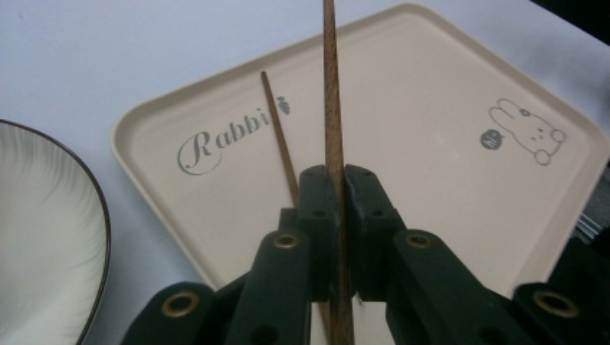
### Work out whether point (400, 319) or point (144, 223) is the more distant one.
point (144, 223)

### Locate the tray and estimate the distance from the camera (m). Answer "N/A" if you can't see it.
(433, 108), 0.29 metres

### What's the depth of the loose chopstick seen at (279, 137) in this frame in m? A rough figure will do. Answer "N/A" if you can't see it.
0.23

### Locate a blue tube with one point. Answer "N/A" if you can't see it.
N/A

